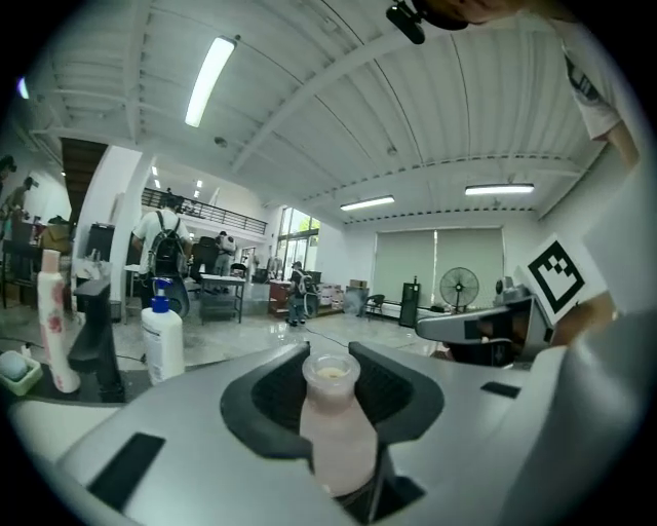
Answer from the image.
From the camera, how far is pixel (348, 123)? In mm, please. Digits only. 1618
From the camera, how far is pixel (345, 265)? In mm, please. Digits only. 5384
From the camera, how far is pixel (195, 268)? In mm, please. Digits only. 2546
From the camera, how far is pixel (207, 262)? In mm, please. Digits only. 2699
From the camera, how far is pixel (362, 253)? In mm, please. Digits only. 5021
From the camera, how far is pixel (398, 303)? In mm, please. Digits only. 4249
